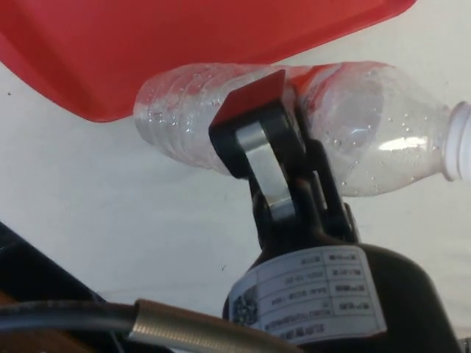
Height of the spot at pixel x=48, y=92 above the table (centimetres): 1.5
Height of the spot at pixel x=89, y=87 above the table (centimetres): 0.0
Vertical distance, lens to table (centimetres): 40.5
